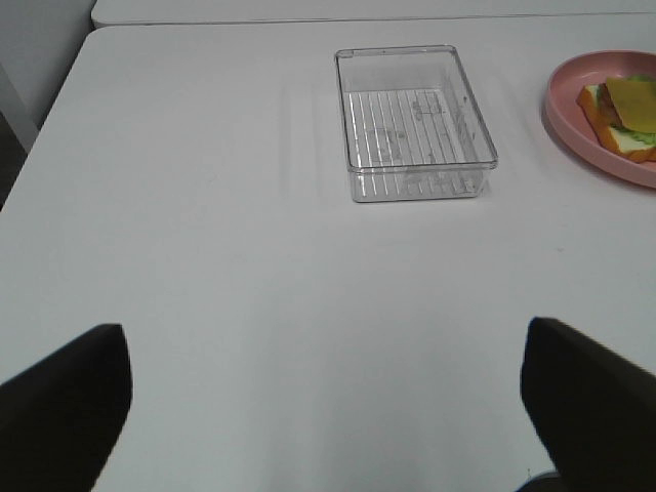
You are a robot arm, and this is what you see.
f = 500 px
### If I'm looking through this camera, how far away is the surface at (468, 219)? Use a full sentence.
The surface at (468, 219) has a depth from the camera of 46.1 centimeters.

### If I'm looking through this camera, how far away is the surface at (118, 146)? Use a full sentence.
The surface at (118, 146) has a depth from the camera of 52.4 centimeters.

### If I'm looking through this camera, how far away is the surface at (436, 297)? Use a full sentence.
The surface at (436, 297) has a depth from the camera of 40.6 centimeters.

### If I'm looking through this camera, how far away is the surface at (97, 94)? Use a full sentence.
The surface at (97, 94) has a depth from the camera of 57.9 centimeters.

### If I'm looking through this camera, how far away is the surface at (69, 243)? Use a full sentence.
The surface at (69, 243) has a depth from the camera of 44.2 centimeters.

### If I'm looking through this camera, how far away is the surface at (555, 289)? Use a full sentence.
The surface at (555, 289) has a depth from the camera of 41.2 centimeters.

